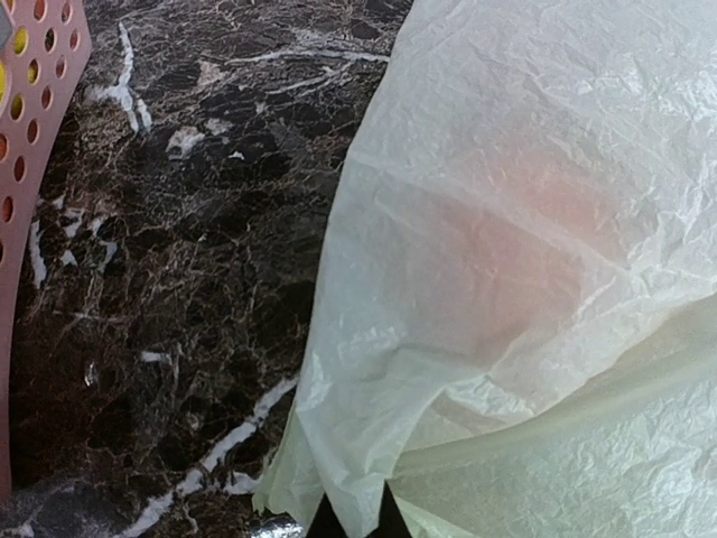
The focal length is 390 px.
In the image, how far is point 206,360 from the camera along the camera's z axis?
0.123 m

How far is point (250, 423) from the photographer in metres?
0.123

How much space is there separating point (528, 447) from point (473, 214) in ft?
0.277

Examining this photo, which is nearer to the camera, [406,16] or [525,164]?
[525,164]

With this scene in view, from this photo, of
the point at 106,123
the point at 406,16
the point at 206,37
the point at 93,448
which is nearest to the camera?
the point at 93,448

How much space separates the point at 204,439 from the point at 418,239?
3.94 inches

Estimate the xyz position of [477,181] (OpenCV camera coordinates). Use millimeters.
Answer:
(47, -33, 133)

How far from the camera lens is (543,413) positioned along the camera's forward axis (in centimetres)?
11.5

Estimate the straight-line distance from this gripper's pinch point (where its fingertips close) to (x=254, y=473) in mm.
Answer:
47

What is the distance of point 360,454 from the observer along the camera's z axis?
0.087 meters

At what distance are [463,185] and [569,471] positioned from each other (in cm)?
11.5

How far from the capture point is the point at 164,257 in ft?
0.412

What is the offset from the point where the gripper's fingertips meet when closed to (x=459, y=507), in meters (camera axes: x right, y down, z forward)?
(0.035, 0.025, 0.015)

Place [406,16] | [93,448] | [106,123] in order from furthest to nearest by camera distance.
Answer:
[406,16] > [106,123] > [93,448]

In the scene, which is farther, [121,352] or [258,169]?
[258,169]

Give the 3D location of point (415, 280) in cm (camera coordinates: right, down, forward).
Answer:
(2.1, 0.3, 12.2)

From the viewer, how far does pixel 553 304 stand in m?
0.122

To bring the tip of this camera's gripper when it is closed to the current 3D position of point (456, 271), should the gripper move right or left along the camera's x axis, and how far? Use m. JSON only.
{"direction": "right", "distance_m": 0.033}

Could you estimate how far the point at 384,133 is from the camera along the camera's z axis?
0.143 m

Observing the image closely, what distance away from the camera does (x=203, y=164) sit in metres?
0.137

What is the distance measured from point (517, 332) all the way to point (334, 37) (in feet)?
0.521

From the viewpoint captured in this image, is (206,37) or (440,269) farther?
(206,37)

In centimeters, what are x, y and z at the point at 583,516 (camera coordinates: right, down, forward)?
(9.2, 9.7, 11.0)

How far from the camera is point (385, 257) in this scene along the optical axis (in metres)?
0.124

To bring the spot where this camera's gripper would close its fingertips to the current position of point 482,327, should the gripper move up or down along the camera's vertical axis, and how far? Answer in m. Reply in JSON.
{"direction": "up", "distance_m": 0.035}

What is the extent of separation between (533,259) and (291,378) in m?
0.095
